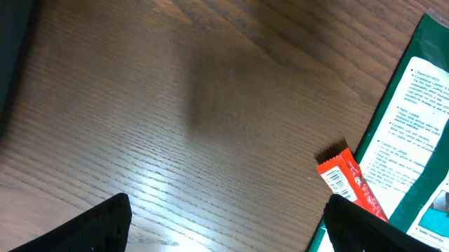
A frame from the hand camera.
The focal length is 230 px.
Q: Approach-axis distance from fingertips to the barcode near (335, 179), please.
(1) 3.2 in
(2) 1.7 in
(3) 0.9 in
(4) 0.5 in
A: (1) 3.2 in
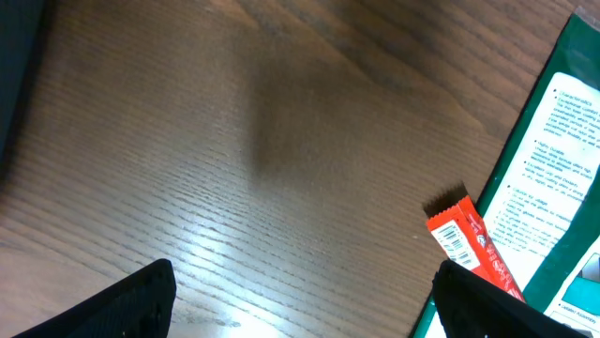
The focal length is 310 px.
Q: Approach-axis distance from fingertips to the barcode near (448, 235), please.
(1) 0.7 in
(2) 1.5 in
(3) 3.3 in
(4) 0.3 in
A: (3) 3.3 in
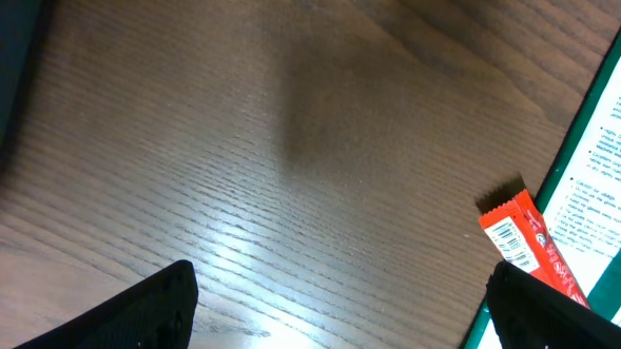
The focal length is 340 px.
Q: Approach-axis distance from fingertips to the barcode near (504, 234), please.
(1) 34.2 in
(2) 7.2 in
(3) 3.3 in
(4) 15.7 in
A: (3) 3.3 in
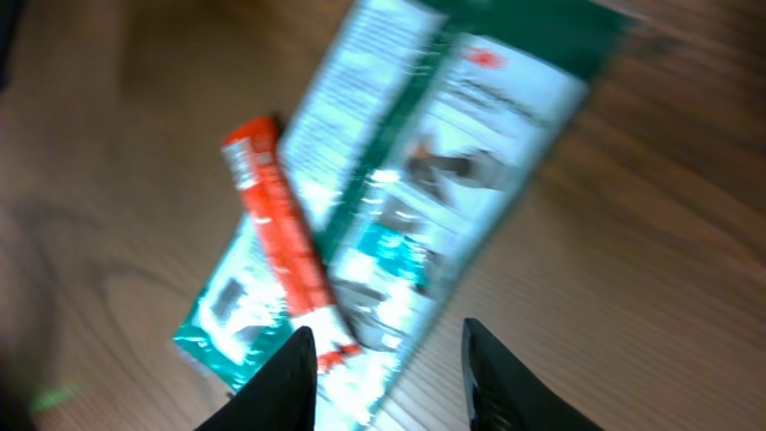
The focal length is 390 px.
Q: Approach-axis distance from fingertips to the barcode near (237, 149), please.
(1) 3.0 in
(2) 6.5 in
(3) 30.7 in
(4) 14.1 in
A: (2) 6.5 in
